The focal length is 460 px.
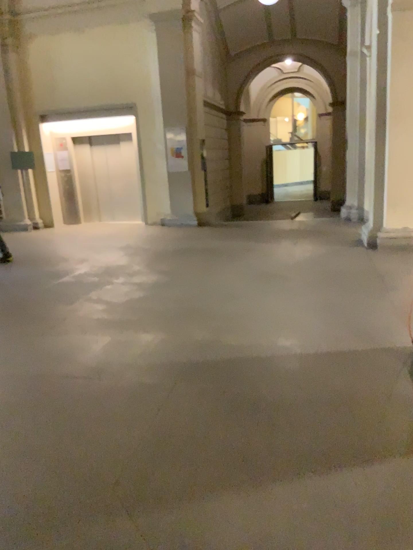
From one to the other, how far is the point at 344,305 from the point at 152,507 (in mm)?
2911

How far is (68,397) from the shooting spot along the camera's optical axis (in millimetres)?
2939

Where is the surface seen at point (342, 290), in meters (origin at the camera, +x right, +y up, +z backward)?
(1.41, -0.22, -4.75)

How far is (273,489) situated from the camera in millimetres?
2021

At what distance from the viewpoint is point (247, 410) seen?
2662 millimetres

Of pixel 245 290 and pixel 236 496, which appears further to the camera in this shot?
pixel 245 290

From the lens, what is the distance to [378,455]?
2.20 metres

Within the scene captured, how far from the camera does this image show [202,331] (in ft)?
12.9

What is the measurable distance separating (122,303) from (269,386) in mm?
2290

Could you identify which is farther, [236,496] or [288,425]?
[288,425]

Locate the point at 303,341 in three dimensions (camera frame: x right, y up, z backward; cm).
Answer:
(76, -57, -360)

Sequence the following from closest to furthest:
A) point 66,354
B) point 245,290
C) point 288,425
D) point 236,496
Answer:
1. point 236,496
2. point 288,425
3. point 66,354
4. point 245,290

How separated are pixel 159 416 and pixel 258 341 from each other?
1.24 meters

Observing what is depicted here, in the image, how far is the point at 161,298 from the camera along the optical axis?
4.86 metres

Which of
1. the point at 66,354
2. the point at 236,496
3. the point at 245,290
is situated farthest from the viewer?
the point at 245,290

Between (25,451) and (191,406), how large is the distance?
36.7 inches

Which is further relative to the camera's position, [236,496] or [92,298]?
[92,298]

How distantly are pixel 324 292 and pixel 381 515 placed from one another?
9.92ft

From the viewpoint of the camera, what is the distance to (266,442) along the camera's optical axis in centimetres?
235

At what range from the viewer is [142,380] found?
10.2 feet

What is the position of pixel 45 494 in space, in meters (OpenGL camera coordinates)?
(-0.72, -1.02, -2.07)

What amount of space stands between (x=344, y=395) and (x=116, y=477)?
4.60ft

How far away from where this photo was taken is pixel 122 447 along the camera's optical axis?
239 cm
